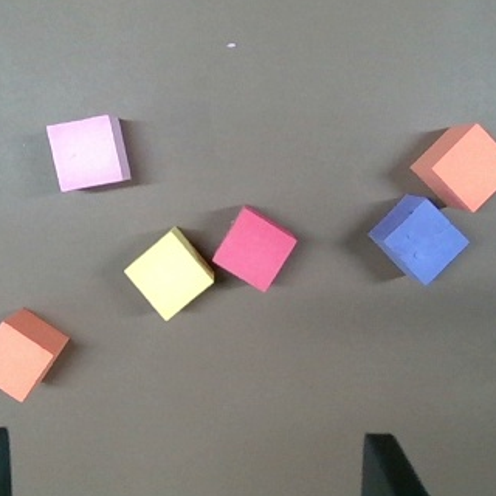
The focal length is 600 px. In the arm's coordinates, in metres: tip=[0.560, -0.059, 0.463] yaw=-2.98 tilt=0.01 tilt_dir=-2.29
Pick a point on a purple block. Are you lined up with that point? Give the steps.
Purple block: at (87, 146)
Going straight down, the gripper lands at: (211, 261)
Error right in the image ≈ -0.113 m
Error up in the image ≈ 0.118 m
Image right, in the arm's axes = (cos(yaw), sin(yaw)) = (cos(-2.98), sin(-2.98)) = (-0.987, -0.161)
Image up, in the arm's axes = (-sin(yaw), cos(yaw)) = (0.161, -0.987)
Move = error right × image right + error up × image up = -0.113 × (-0.987, -0.161) + 0.118 × (0.161, -0.987) = (0.131, -0.098) m
Target = tip + move = (0.560, -0.059) + (0.131, -0.098) = (0.691, -0.157) m
Length of the move = √(0.131² + (-0.098)²) = 0.164 m
Lined up (within 0.02 m)? 0.164 ≥ 0.02, so no
